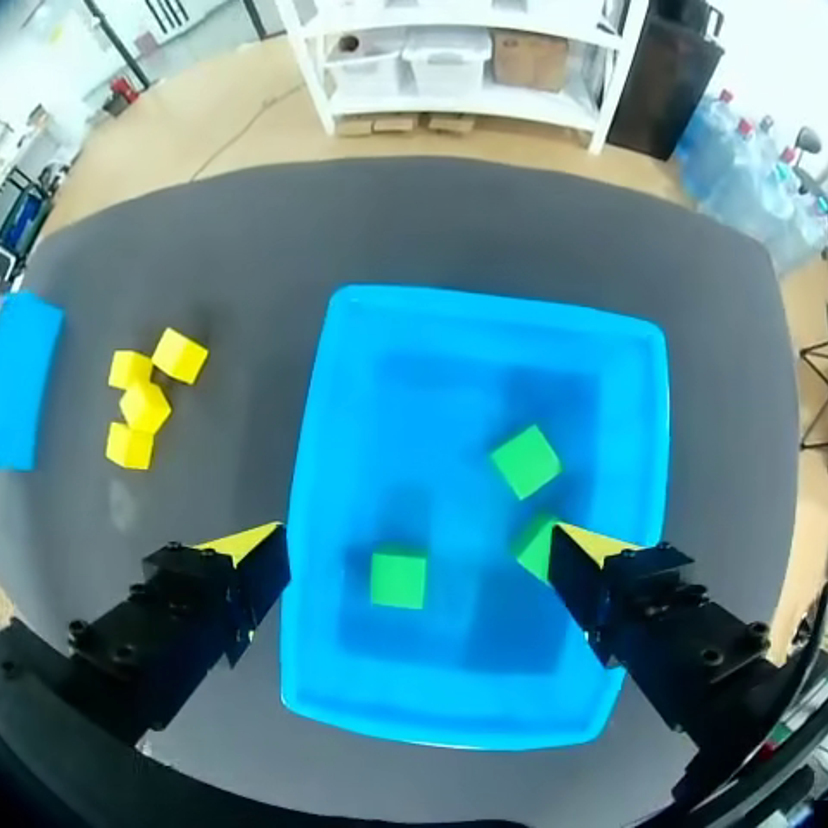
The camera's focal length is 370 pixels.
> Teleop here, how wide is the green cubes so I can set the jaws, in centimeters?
3.0 cm.
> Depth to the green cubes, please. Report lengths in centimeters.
18.3 cm.
